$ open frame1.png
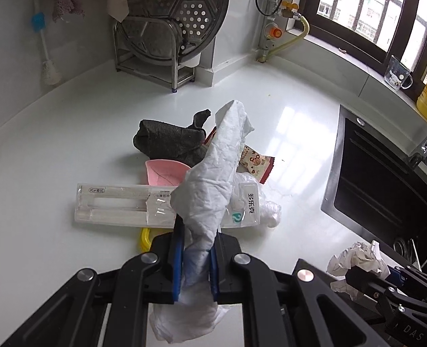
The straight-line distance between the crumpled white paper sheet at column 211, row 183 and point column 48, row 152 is 36 cm.
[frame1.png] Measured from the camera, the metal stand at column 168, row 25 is 32 cm away.
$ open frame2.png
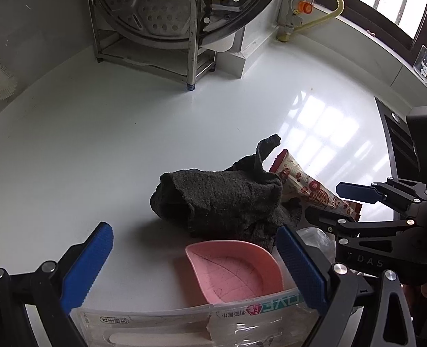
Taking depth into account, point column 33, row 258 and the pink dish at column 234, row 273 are 20 cm apart.
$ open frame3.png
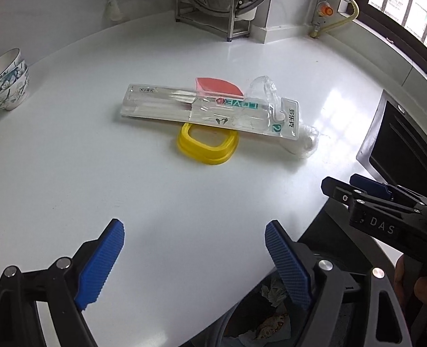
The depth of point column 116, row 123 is 26 cm.
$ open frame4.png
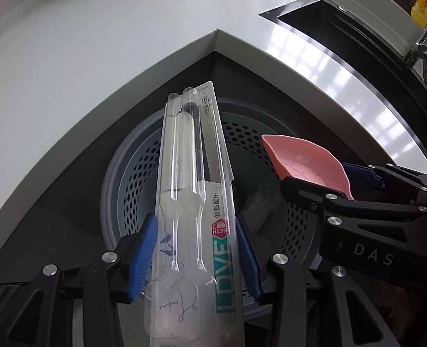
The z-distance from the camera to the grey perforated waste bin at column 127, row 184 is 23 cm.
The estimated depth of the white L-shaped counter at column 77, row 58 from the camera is 17 cm.
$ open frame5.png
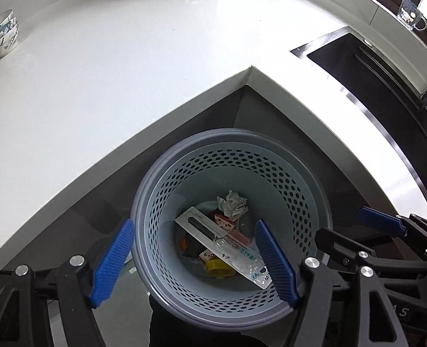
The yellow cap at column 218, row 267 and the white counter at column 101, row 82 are 41 cm apart.
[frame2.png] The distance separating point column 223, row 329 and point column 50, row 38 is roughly 43 cm.
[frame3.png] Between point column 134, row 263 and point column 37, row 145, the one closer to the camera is point column 134, row 263.
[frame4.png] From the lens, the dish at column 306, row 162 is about 18 cm away.
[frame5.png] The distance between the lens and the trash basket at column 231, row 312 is 23 cm.
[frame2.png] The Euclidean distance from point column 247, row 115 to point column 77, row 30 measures 33 cm.
